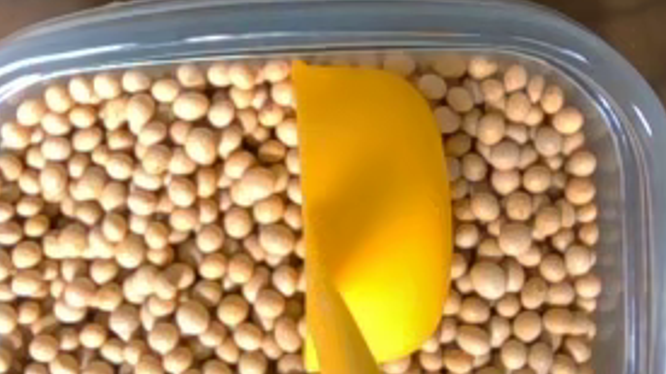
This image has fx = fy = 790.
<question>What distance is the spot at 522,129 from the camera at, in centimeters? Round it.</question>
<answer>That's 17 cm.</answer>
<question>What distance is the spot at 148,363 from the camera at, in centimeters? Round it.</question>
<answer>That's 18 cm.</answer>
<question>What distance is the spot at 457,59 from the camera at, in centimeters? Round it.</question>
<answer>That's 16 cm.</answer>
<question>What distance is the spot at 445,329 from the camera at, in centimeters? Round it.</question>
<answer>That's 18 cm.</answer>
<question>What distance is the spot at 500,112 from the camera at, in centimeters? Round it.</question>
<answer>That's 17 cm.</answer>
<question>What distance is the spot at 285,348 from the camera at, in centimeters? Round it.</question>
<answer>That's 18 cm.</answer>
